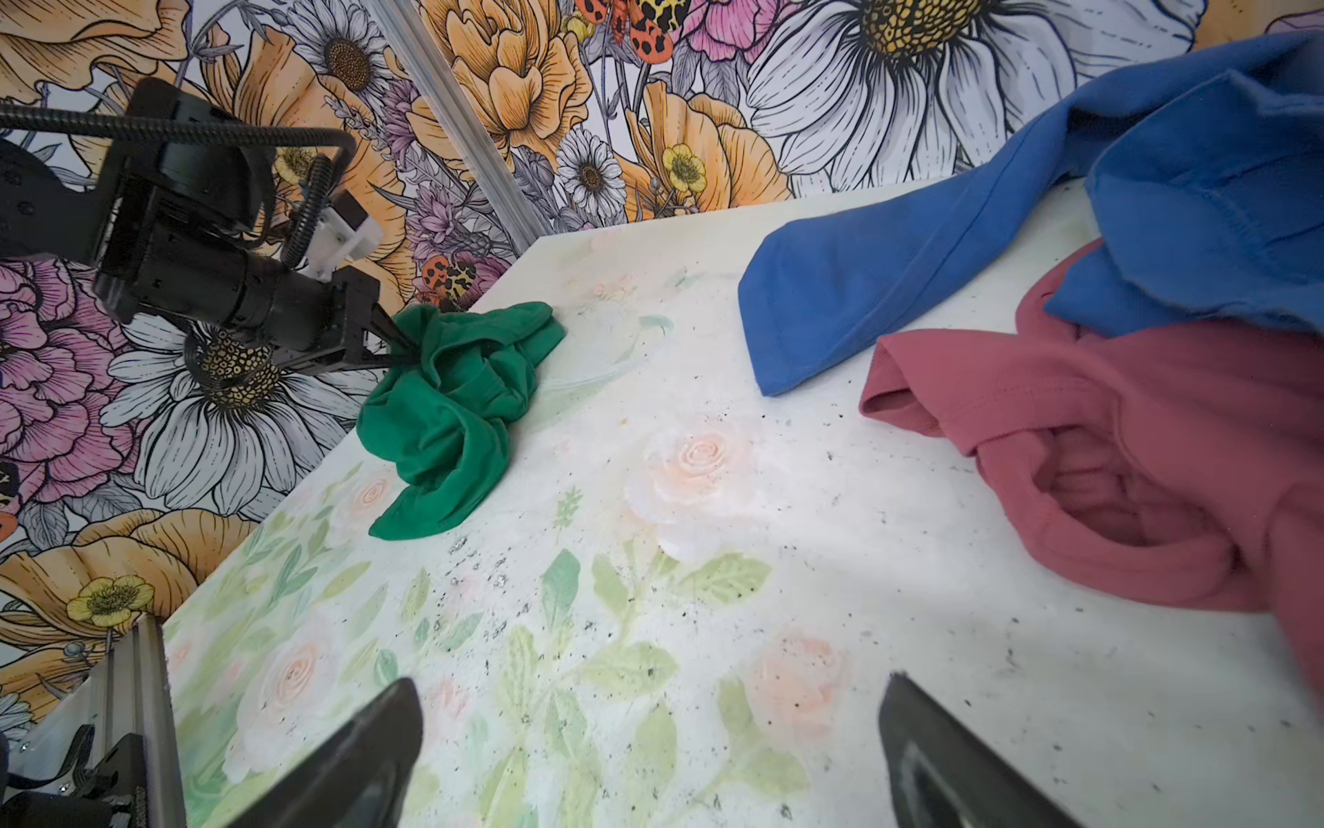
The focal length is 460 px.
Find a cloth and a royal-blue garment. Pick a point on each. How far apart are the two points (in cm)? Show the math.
Cloth: at (434, 418), depth ~ 41.6 cm
Royal-blue garment: at (843, 277), depth ~ 35.4 cm
Difference across the image ~ 35.5 cm
Depth difference = 41.6 - 35.4 = 6.2 cm
Distance = sqrt(difference across the image**2 + depth difference**2) = sqrt(35.5**2 + 6.2**2) = 36.0 cm
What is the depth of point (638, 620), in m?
0.27
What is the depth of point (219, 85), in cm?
51.9
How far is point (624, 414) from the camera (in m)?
0.40
